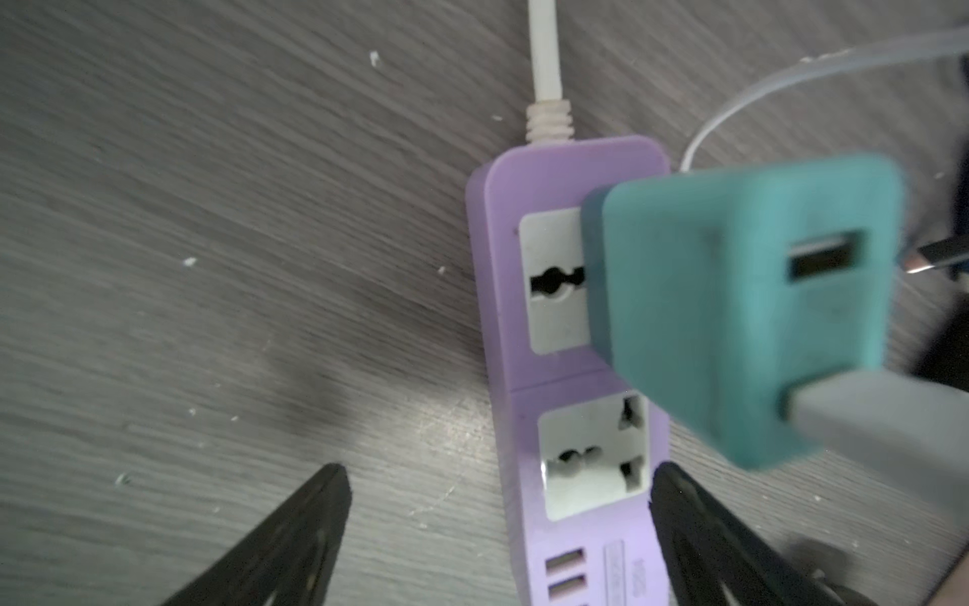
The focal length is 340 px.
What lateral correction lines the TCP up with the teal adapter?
Relative to the jaws, the side-to-side position of the teal adapter is 3.1 centimetres to the right.
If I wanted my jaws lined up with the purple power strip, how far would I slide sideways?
The lateral move that lines the hand up with the purple power strip is 1.0 centimetres to the right.
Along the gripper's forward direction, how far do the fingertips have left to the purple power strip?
Along the tool axis, the purple power strip sits beyond the tool tip by 1.8 centimetres.
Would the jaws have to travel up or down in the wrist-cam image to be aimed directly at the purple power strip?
For pointing at the purple power strip, the required shift in the wrist image is up.
